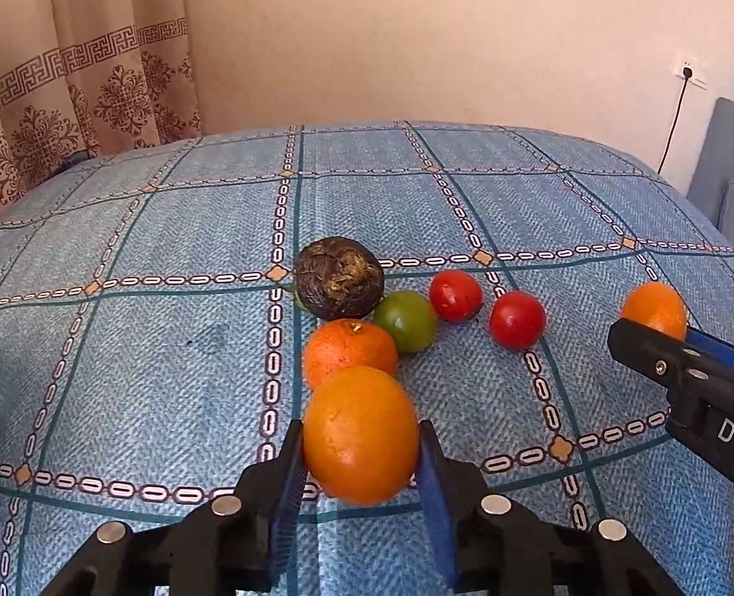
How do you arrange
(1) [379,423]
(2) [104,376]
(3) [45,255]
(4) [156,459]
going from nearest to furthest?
(1) [379,423]
(4) [156,459]
(2) [104,376]
(3) [45,255]

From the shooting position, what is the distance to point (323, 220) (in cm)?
25.9

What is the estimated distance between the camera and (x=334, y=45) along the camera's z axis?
2.770 ft

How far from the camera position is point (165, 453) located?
14.0 cm

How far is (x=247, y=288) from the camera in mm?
216

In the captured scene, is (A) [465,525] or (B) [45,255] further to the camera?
(B) [45,255]

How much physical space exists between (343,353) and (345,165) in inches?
9.18

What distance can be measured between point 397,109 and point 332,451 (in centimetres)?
103.4

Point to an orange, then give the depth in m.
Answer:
(361, 434), 0.098 m

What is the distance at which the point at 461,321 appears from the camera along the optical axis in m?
0.199

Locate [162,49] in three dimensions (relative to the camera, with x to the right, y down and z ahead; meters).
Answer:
(-0.494, -0.634, 0.728)

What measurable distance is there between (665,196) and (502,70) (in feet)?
2.512

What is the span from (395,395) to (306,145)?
33.1 centimetres

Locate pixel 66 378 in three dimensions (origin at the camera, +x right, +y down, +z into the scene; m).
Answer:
(-0.161, 0.039, 0.161)

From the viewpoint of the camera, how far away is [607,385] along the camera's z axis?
0.169 metres

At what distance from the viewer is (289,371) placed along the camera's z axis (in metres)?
0.176

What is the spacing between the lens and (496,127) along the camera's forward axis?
17.36 inches

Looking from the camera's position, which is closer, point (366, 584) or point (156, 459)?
point (366, 584)
